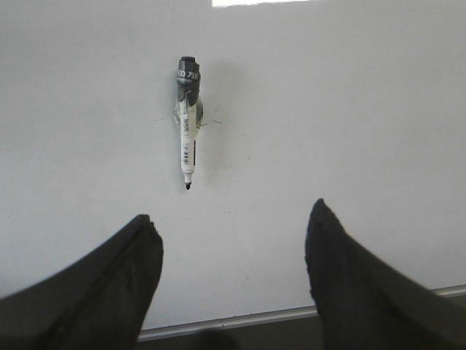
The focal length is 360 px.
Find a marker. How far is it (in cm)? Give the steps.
Position in the image: (190, 111)
Edges: (188, 56), (188, 189)
Apparent size = 189 - 56 = 133 px
Real size ≈ 13.7 cm
Depth = focal length · real size / apparent size = 360 · 13.7 / 133 = 37.1 cm
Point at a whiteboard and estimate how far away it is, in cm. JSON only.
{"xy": [333, 100], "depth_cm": 37.6}
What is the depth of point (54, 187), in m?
0.377
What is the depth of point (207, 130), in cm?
37.4
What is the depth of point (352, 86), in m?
0.372
